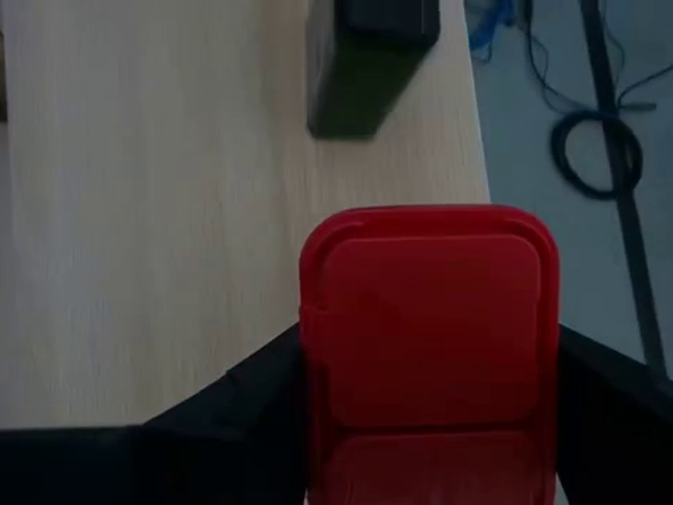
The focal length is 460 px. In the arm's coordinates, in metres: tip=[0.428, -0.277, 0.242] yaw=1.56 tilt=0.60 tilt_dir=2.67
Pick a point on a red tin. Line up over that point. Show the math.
Red tin: at (429, 330)
Going straight down, the gripper lands at: (427, 332)
Gap right in the image ≈ -0.010 m
Gap up in the image ≈ 0.000 m
Image right, in the arm's axes = (cos(yaw), sin(yaw)) = (cos(1.56), sin(1.56)) = (0.011, 1.000)
Image up, in the arm's axes = (-sin(yaw), cos(yaw)) = (-1.000, 0.011)
Move = gap right × image right + gap up × image up = -0.010 × (0.011, 1.000) + 0.000 × (-1.000, 0.011) = (0.000, -0.010) m
Goal = tip + move = (0.428, -0.277) + (0.000, -0.010) = (0.428, -0.287) m
Distance to move = √(0.000² + (-0.010)²) = 0.010 m
Lined up before moving (within 0.02 m)? 0.010 < 0.02, so yes
